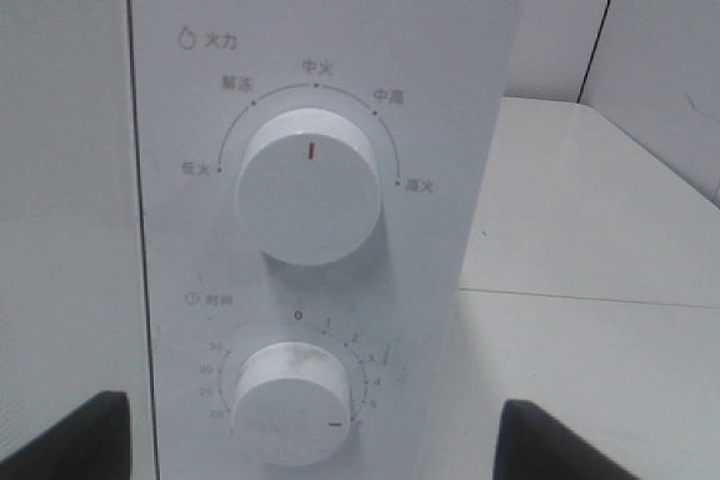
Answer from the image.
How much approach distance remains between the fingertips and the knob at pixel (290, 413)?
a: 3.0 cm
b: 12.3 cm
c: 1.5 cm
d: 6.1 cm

d

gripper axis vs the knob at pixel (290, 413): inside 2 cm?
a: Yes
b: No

b

